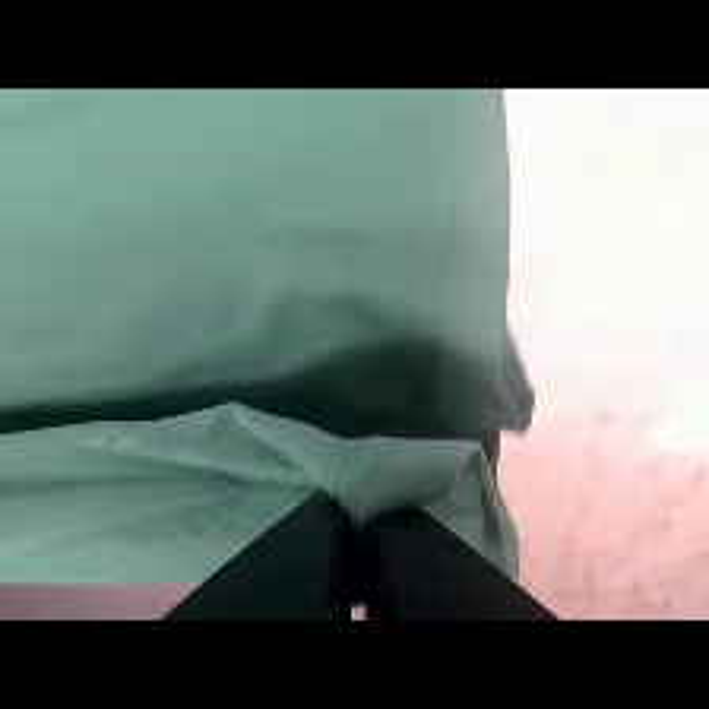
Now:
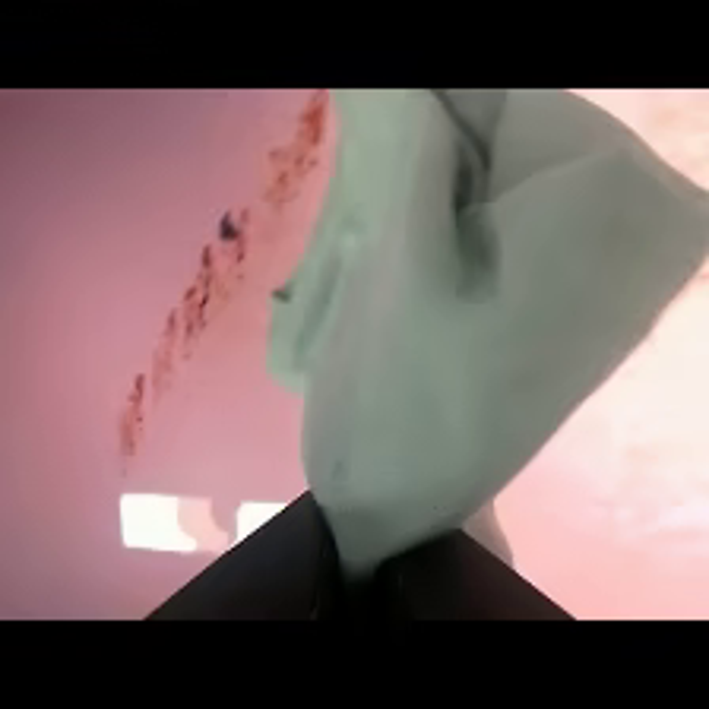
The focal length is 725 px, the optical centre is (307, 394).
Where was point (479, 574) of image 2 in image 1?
on the gripper
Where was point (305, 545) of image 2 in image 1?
on the gripper
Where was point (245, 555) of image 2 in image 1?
on the gripper
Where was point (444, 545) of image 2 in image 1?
on the gripper
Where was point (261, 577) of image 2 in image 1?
on the gripper
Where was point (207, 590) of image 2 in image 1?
on the gripper
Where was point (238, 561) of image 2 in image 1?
on the gripper
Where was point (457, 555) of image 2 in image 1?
on the gripper
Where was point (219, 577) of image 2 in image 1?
on the gripper
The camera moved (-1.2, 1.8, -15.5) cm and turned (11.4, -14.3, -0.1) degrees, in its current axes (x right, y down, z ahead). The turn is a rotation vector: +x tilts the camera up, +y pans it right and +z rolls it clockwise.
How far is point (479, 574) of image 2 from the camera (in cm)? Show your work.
Match in image 1: it moves with the camera, so can't triangulate
Estimated depth ≈ 11.3 cm
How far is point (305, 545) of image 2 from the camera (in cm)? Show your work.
Match in image 1: it moves with the camera, so can't triangulate
Estimated depth ≈ 12.7 cm
